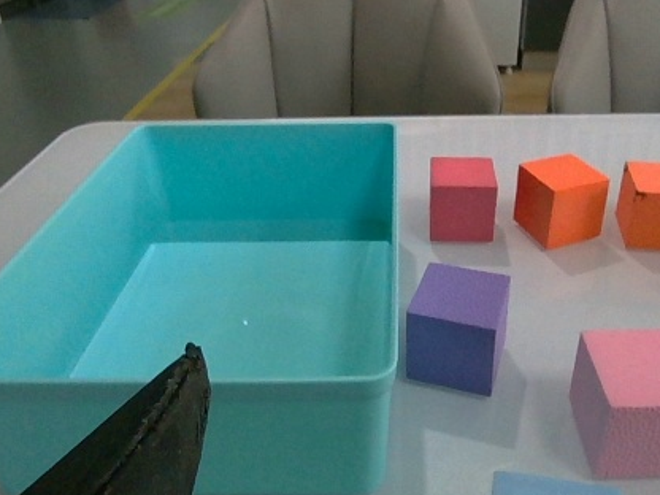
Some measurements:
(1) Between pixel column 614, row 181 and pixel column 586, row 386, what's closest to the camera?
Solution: pixel column 586, row 386
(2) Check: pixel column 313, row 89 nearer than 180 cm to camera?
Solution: yes
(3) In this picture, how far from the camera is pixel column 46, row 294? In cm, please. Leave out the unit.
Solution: 43.7
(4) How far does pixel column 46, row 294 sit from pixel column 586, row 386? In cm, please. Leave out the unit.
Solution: 34.9
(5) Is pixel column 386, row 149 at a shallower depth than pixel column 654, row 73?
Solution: yes
